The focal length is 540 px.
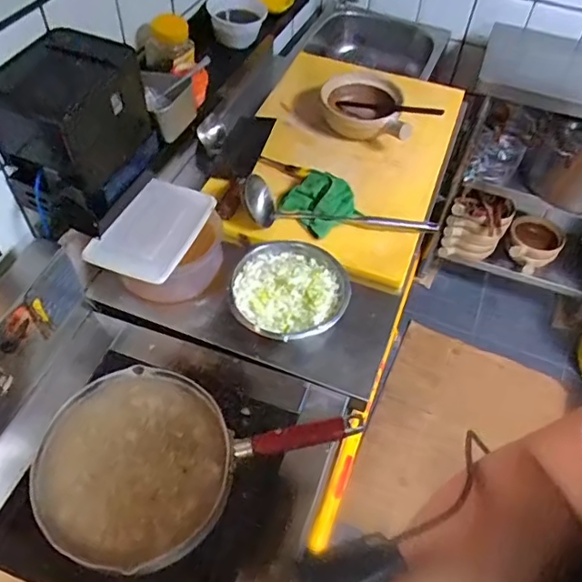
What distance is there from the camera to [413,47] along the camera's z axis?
146.2 cm

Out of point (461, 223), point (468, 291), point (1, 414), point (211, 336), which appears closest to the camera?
point (1, 414)

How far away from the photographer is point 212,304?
899 millimetres

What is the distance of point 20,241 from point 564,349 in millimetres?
1546

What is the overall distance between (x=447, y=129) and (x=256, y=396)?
0.629 metres

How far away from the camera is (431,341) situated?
1.618 meters

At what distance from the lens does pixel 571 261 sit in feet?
5.296

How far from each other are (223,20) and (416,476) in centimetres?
118.4

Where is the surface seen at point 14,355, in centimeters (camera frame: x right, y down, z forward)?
(-35.3, 8.2, 68.6)

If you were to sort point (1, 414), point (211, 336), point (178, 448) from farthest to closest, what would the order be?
point (211, 336)
point (1, 414)
point (178, 448)

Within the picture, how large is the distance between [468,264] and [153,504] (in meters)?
1.381

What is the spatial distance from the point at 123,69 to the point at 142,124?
0.084 m

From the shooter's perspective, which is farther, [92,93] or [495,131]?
[495,131]

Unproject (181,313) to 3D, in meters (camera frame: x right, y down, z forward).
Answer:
(-0.181, 0.037, 0.889)

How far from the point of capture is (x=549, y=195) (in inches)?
55.05

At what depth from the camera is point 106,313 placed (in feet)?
2.748

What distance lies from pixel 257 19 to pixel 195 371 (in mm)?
659

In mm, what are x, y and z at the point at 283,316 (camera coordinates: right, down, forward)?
(-12, 39, 808)

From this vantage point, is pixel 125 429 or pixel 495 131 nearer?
pixel 125 429

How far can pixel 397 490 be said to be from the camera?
141.7 cm

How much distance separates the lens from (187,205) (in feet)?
2.928

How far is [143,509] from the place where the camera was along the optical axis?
22.93 inches

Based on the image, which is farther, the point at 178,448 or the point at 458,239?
the point at 458,239
